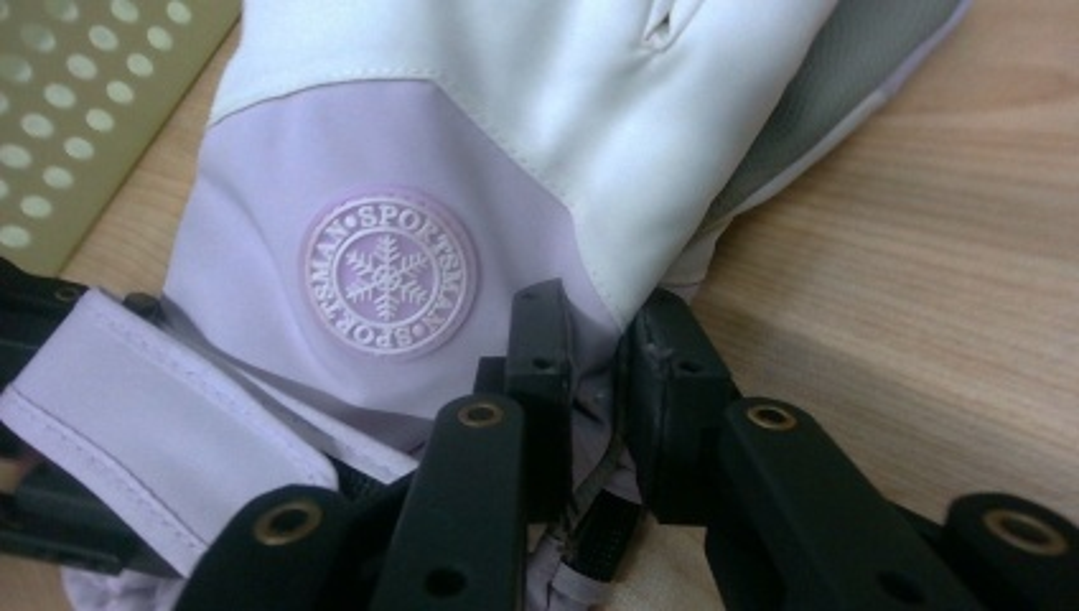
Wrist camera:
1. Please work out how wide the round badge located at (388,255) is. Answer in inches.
1.1 in.
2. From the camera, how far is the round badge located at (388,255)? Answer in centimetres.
8.7 cm.
